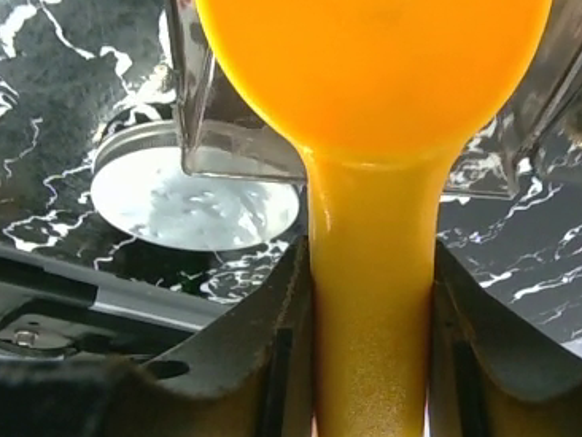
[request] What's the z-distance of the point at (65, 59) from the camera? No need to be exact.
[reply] It's roughly 210 mm from the lens.
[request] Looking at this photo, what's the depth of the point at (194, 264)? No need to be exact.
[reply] Maybe 351 mm.
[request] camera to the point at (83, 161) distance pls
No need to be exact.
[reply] The point at (83, 161) sits about 263 mm away.
